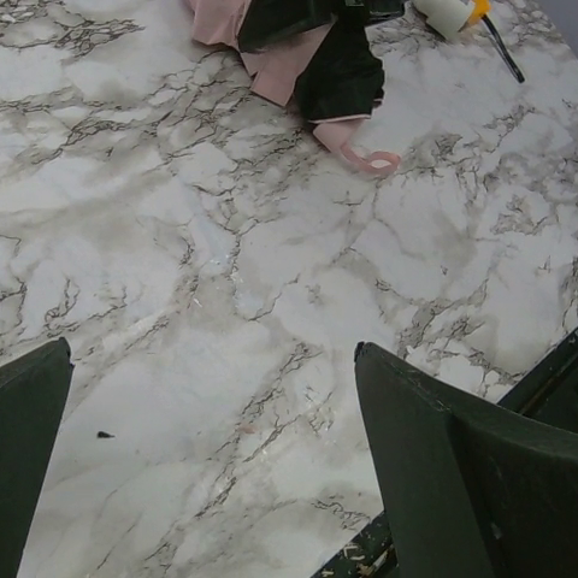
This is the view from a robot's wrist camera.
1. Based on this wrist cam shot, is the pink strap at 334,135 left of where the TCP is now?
no
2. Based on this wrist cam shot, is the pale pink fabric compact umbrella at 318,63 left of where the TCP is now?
no
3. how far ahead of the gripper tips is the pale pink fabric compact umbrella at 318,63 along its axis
~26.0 cm
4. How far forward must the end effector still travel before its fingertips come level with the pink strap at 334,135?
~24.2 cm
